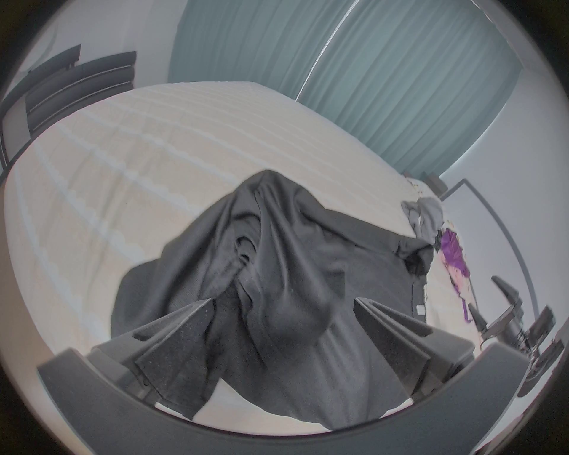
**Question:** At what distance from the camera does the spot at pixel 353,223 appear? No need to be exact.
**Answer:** 263 mm

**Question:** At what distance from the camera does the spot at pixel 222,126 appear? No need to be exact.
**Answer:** 284 mm

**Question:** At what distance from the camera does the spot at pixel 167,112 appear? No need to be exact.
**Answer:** 242 mm

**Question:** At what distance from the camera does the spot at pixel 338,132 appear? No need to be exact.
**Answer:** 796 mm

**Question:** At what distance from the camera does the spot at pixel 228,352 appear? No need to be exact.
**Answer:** 96 mm

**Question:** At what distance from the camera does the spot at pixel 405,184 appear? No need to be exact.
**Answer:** 908 mm

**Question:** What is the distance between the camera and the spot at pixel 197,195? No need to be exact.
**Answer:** 173 mm

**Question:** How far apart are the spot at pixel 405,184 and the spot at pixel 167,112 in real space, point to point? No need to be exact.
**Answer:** 1321 mm

